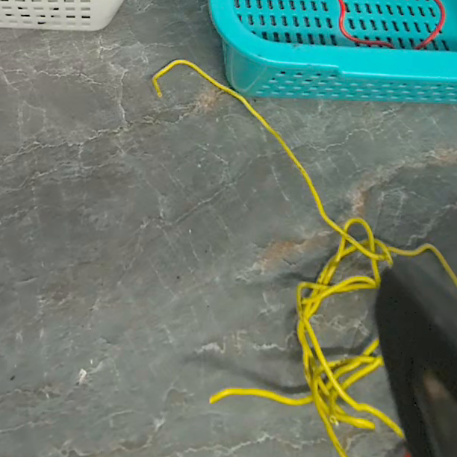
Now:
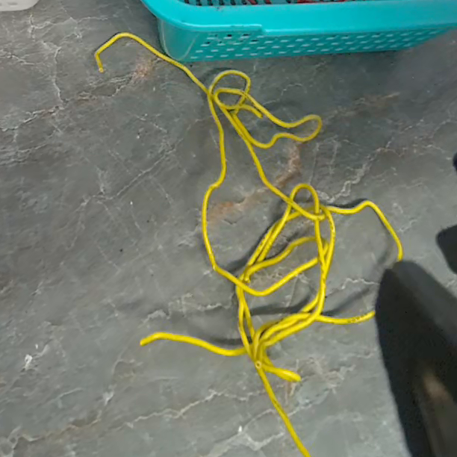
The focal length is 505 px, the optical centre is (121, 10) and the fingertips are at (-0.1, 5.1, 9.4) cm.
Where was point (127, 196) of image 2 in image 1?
[186, 224]
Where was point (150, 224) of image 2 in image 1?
[208, 254]
